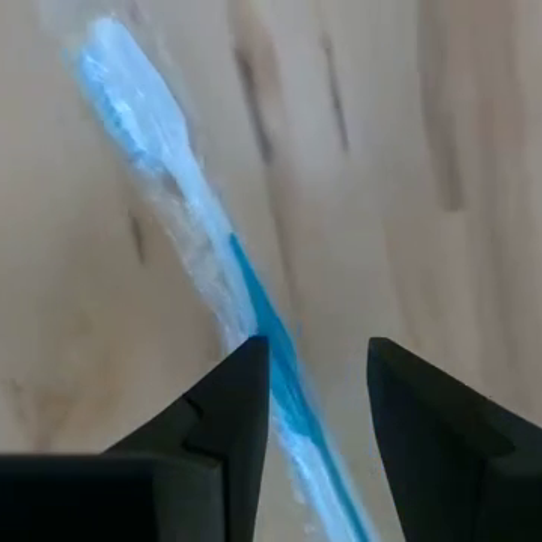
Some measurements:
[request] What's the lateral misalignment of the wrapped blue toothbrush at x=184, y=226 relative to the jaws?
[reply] Left 1.3 in
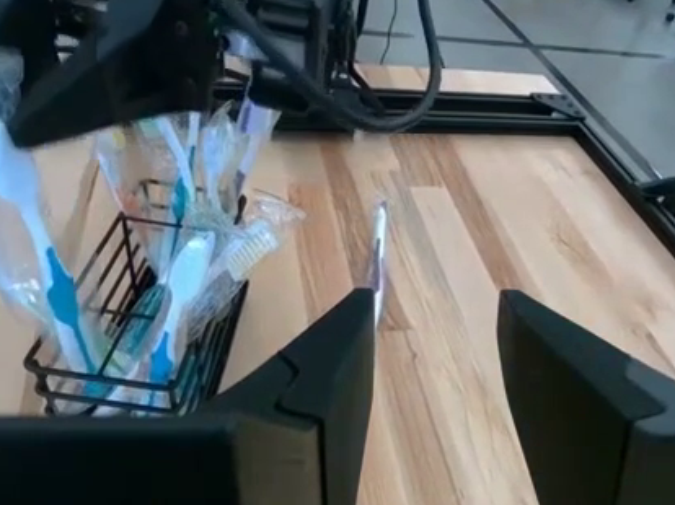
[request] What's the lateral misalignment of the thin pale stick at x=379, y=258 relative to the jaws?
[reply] Left 0.7 in
